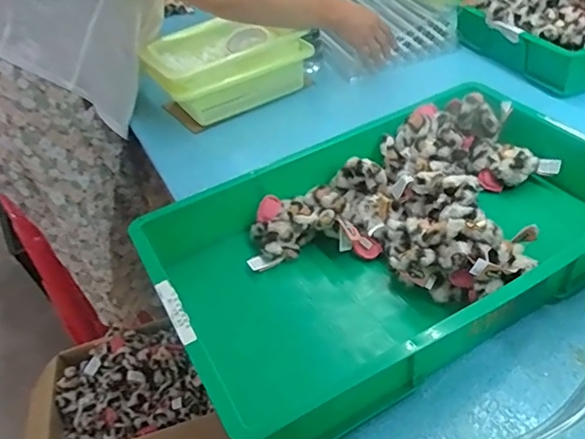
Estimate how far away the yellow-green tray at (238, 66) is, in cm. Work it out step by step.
Endpoints: (162, 88), (307, 31)
Physical size ≈ 29.4 cm
Size in the image = √((307 − 162)² + (88 − 31)²) = 156 px
Focal length ≈ 510 px
Distance from the camera = focal length × physical size ÷ size in the image = 510 × 29.4 ÷ 156 = 96.1 cm
